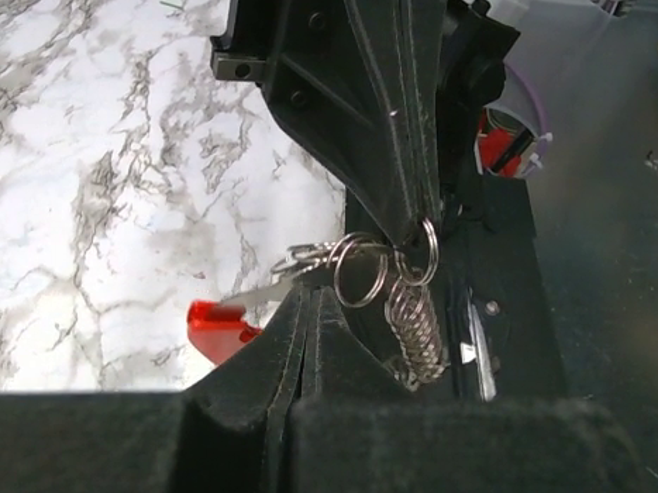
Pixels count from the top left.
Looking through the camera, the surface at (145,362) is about 15 in away.
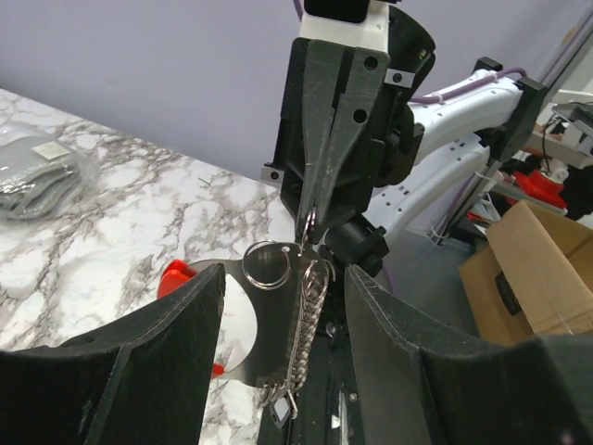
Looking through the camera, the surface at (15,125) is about 25 in away.
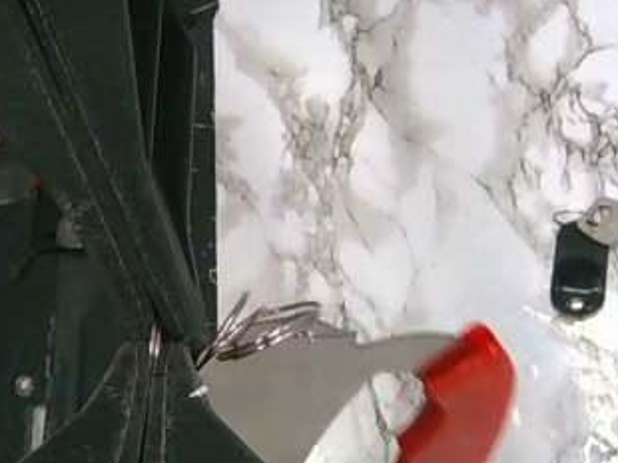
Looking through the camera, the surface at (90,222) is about 5 in away.
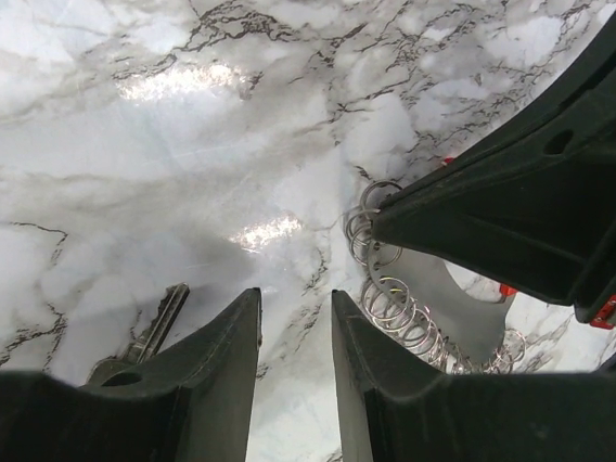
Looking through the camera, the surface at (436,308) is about 9 in away.
